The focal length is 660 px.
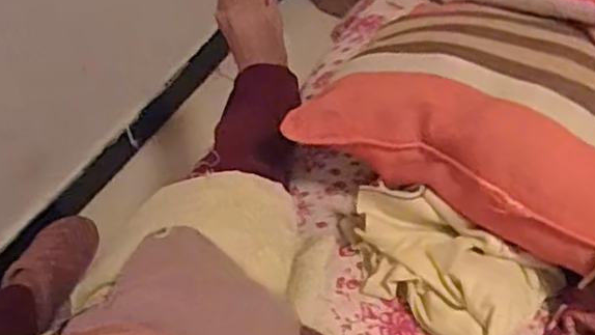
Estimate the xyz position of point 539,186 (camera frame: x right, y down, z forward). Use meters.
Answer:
(0.213, 0.016, 0.590)

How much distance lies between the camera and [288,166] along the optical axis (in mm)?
751

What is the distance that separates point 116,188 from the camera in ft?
4.22

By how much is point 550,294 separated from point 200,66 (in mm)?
954

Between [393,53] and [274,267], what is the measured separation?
0.779 ft

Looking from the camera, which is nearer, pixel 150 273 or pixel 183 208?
pixel 150 273

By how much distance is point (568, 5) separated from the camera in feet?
2.27

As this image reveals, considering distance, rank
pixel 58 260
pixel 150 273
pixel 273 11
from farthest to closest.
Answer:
pixel 58 260 → pixel 273 11 → pixel 150 273

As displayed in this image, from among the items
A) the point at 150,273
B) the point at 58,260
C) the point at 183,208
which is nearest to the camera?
the point at 150,273

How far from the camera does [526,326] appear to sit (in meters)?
0.61

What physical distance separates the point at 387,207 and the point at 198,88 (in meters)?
0.85

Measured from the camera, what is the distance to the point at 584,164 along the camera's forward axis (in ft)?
1.84

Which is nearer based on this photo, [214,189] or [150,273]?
[150,273]

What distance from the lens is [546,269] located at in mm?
636

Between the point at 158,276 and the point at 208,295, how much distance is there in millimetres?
40

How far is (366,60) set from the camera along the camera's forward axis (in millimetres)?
666

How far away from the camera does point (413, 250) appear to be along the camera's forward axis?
0.62 meters

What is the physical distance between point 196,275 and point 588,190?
33.5cm

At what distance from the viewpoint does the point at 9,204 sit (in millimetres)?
1037

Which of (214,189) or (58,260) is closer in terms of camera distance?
(214,189)

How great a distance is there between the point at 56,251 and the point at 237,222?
599 millimetres

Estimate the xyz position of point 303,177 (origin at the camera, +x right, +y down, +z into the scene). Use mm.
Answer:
(6, 12, 753)

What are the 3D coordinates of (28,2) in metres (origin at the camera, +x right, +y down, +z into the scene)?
(-0.275, -0.168, 0.675)
